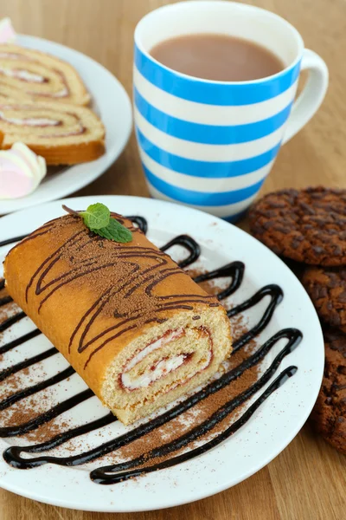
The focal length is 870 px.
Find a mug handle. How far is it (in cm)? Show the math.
Location: (308, 94)
Endpoints: (285, 142), (319, 56)
Size in pixels = √((319 - 285)² + (142 - 56)²) = 92 px
True size ≈ 5.6 cm
Distance = focal length × true size / size in pixels = 870 × 5.6 / 92 = 53.0 cm
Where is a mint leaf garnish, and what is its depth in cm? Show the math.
Location: (102, 223)
Endpoints: (63, 204), (131, 239)
Size in pixels = √((131 - 63)² + (239 - 204)²) = 76 px
True size ≈ 4.1 cm
Distance = focal length × true size / size in pixels = 870 × 4.1 / 76 = 46.9 cm
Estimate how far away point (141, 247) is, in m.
0.46
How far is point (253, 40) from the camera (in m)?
0.51
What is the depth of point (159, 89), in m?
0.47
